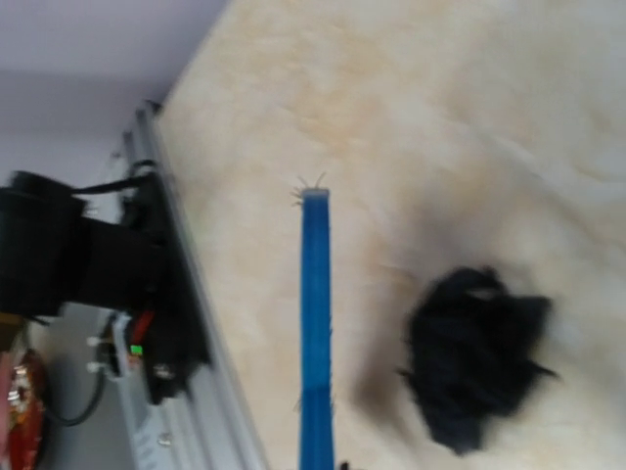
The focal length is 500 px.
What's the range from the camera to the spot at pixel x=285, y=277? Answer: It's 10.7 in away.
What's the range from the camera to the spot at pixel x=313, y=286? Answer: It's 5.9 in away.
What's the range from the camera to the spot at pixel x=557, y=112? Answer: It's 7.1 in away.
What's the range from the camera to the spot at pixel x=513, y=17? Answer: It's 8.0 in away.
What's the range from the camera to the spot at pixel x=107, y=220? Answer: It's 19.6 in away.
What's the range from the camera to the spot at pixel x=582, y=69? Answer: It's 6.9 in away.
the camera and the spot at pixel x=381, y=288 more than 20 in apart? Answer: no
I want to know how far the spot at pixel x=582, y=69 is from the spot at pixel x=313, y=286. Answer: That's roughly 5.3 in.
